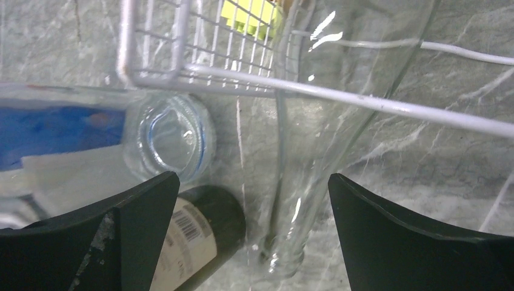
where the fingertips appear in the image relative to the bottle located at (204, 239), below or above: Above.
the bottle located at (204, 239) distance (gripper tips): 7.6 centimeters.
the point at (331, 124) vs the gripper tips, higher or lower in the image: Higher.
